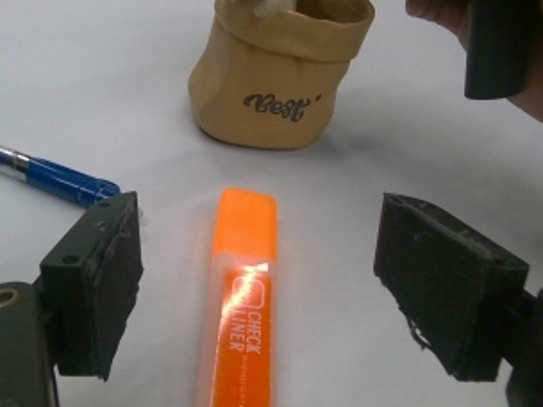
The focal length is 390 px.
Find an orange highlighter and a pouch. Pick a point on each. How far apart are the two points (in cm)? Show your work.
Orange highlighter: pixel (245, 302), depth ≈ 14.0 cm
Pouch: pixel (277, 81), depth ≈ 18.8 cm
Offset in the image plane ≈ 9.8 cm
Depth offset = 18.8 − 14.0 = 4.8 cm
Distance = √(offset in the image plane² + depth offset²) = √(9.8² + 4.8²) = 10.9 cm
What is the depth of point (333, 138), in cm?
24.9
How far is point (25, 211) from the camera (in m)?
0.17
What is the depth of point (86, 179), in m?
0.17
